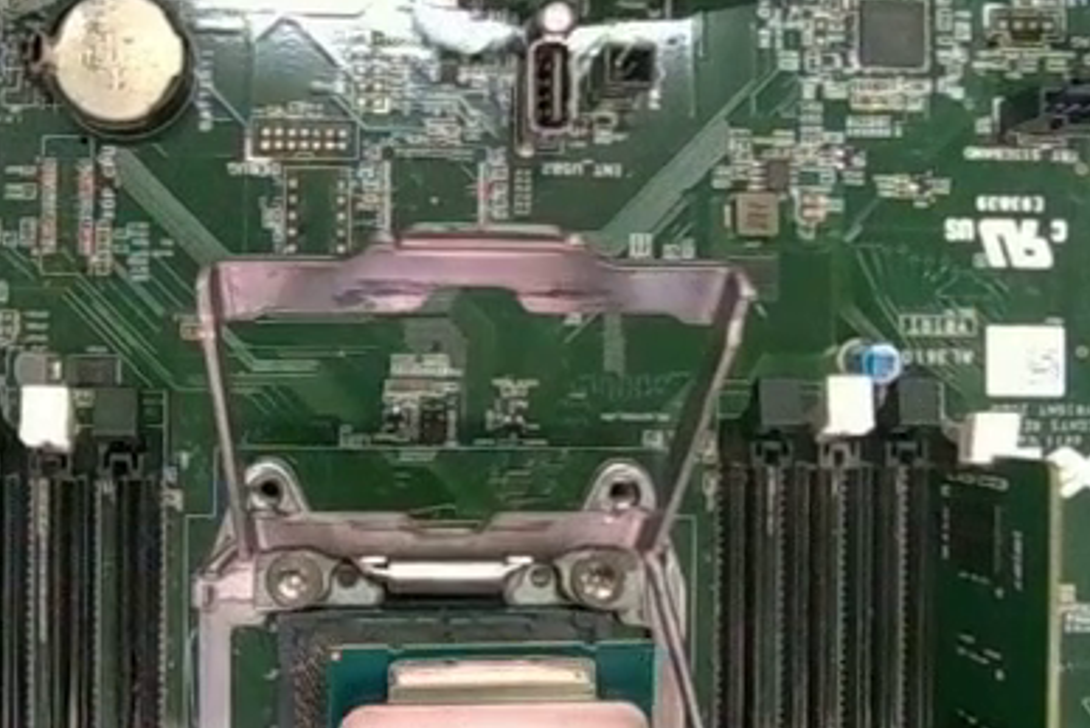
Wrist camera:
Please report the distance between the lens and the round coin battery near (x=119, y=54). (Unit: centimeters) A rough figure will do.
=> 17 cm
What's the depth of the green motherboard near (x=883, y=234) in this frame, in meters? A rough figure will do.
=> 0.18 m
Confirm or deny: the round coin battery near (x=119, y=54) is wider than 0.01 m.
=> yep
